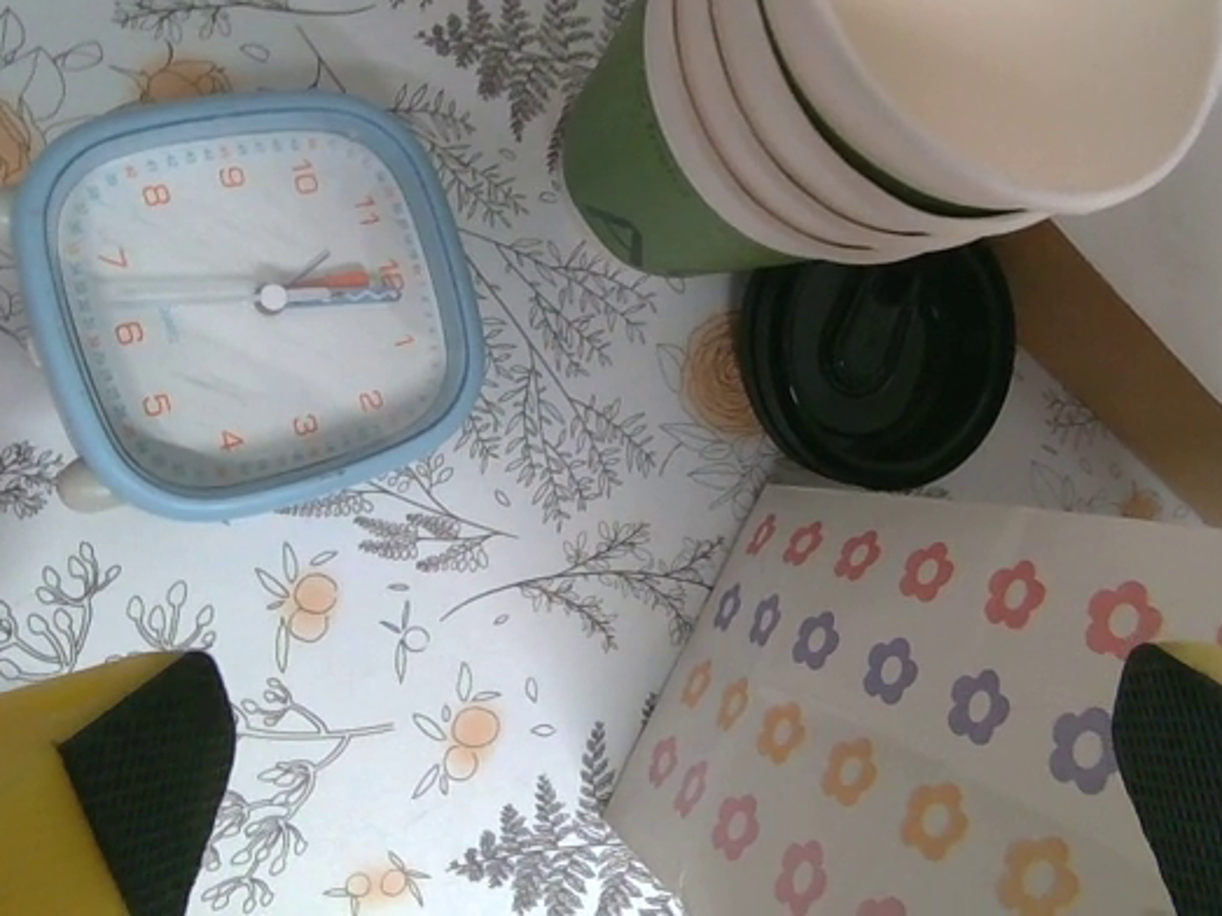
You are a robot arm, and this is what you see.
<question>For a 0.045 m opening, is the blue square clock narrow enough? Write 1 for yes and 0 for no.</question>
<answer>0</answer>
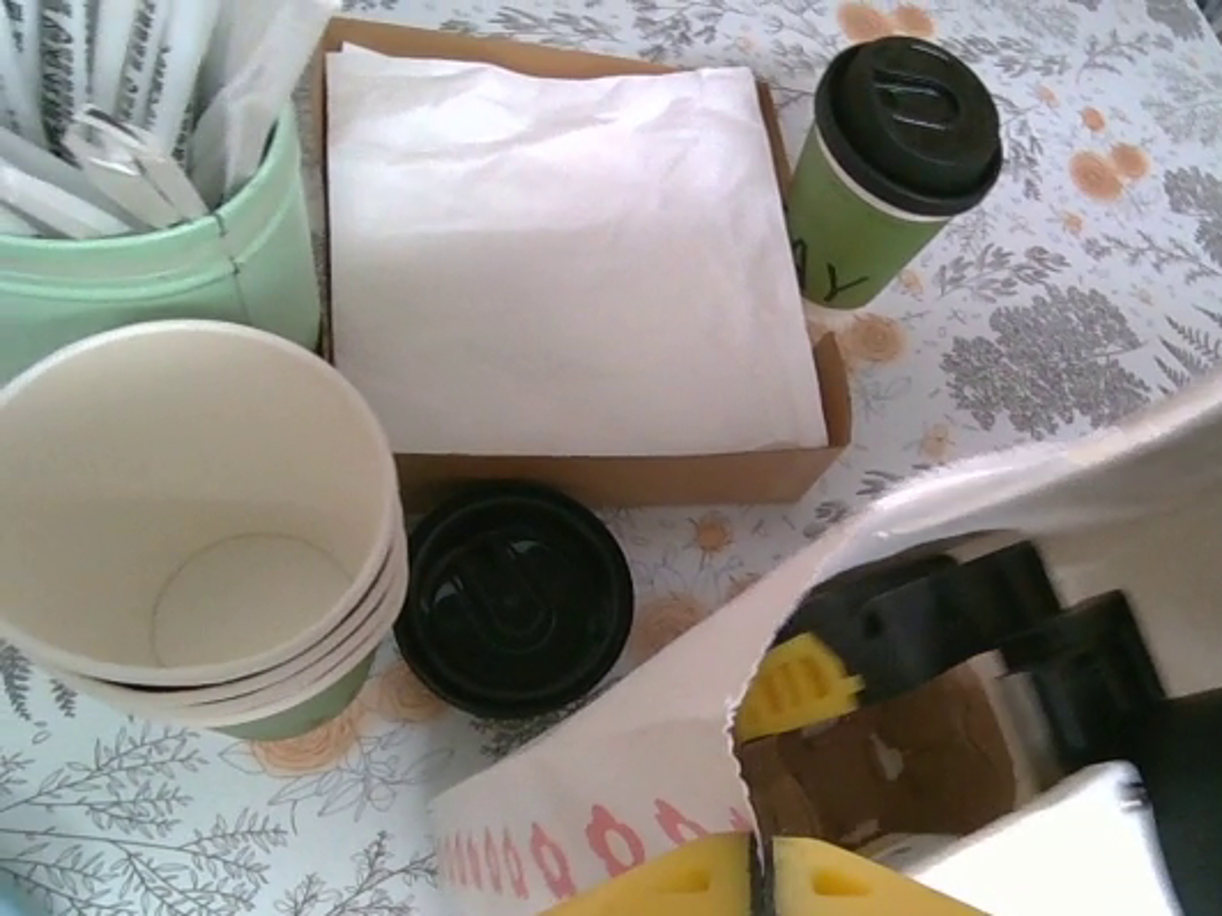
<question>For a 0.1 m opening, is the black lid at 907,116 narrow enough? Write 1 for yes and 0 for no.</question>
<answer>1</answer>
